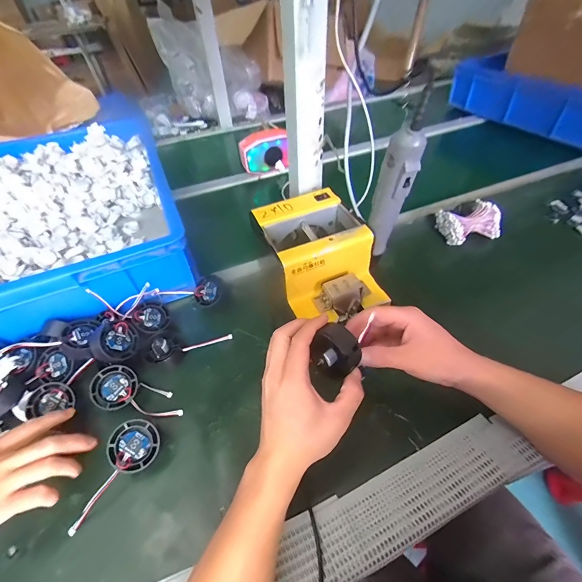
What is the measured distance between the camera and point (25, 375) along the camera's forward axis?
42.2cm

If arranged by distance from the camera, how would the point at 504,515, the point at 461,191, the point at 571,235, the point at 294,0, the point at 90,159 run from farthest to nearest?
the point at 461,191 → the point at 90,159 → the point at 571,235 → the point at 504,515 → the point at 294,0

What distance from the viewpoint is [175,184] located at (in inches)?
45.98

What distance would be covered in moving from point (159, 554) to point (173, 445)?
100 millimetres

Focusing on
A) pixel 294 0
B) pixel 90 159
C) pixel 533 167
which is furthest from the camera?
pixel 533 167

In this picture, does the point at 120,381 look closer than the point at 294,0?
No

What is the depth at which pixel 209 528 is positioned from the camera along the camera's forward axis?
31.3 cm

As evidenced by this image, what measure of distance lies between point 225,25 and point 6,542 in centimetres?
108.7

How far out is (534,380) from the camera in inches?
12.60

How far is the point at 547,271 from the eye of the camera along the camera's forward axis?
0.632m

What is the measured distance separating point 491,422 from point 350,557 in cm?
21.5

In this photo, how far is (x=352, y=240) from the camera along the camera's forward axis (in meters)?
0.390

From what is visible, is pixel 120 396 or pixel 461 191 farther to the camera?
pixel 461 191

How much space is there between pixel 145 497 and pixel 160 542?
4.7 cm

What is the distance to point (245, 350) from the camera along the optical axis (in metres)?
0.448

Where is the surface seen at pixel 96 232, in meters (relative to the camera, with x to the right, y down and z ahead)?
(-0.393, -0.119, 0.634)

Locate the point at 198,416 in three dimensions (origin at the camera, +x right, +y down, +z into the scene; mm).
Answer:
(-116, 158, 395)

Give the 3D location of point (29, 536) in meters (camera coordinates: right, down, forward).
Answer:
(-0.269, 0.252, 0.322)

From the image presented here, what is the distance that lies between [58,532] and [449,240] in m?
0.676

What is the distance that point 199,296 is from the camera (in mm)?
502

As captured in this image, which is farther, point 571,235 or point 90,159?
point 90,159

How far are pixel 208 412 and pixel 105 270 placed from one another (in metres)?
0.244

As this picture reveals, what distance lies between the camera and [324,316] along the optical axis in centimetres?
31.7
